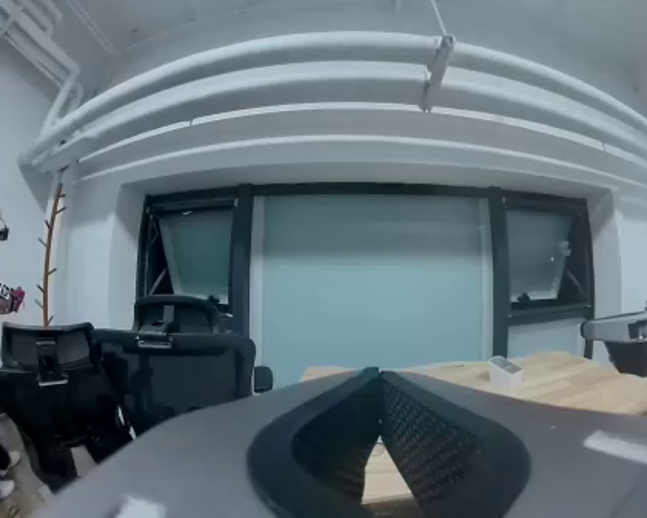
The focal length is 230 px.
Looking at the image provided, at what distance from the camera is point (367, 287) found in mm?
1493

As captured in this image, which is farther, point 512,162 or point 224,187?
point 224,187

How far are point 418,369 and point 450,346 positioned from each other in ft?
1.775

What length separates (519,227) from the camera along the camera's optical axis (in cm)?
140.8

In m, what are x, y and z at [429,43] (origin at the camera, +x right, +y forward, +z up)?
(0.347, 0.614, 0.814)

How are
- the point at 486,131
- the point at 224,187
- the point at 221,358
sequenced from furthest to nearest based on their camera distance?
the point at 224,187 > the point at 486,131 > the point at 221,358

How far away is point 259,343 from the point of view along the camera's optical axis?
1571mm

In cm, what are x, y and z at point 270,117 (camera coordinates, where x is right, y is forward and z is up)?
(-32.5, 120.8, 78.5)

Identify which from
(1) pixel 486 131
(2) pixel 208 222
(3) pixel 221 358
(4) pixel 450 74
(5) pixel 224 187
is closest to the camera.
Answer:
(3) pixel 221 358

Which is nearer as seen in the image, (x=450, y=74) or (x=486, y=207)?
(x=450, y=74)

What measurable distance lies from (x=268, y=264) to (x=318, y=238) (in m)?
0.384

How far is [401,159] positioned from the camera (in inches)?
45.94

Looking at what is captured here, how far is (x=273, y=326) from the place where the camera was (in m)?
1.575

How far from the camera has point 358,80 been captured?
0.880 meters

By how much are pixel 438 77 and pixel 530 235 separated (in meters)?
1.496

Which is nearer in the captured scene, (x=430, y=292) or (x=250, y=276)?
(x=430, y=292)

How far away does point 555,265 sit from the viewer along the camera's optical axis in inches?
54.62

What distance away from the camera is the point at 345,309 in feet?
4.936

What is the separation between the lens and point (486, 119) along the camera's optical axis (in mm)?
974

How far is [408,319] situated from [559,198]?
159.8cm

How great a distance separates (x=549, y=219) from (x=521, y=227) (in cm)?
32.1

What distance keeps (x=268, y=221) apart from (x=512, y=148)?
172.9 centimetres

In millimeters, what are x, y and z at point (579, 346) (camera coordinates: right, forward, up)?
(2077, 1127, -765)
